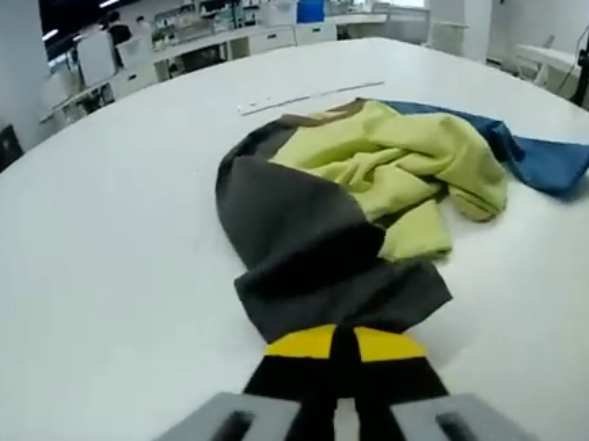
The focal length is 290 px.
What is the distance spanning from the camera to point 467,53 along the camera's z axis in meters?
3.182

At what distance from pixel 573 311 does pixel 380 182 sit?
0.204m

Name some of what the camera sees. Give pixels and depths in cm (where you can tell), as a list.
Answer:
- white round table (71, 282)
- thin line marking (301, 95): 49.9 cm

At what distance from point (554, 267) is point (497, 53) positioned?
5.500m

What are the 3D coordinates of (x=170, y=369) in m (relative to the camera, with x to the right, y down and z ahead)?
(-0.089, 0.101, 0.164)

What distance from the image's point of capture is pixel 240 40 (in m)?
2.181

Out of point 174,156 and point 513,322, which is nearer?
point 513,322

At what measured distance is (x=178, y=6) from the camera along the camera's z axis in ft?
15.213

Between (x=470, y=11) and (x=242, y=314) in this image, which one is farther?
(x=470, y=11)

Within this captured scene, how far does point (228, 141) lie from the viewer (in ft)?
1.284

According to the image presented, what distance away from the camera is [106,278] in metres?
0.232

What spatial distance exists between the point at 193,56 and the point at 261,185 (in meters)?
3.318

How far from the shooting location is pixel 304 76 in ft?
1.961

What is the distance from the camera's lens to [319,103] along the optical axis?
0.455 meters

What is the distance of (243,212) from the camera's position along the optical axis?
0.238 meters

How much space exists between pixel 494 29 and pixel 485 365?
5.668 meters

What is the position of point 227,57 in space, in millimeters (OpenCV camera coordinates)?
(-835, -1822, 2831)

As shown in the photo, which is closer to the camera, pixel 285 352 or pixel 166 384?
pixel 285 352
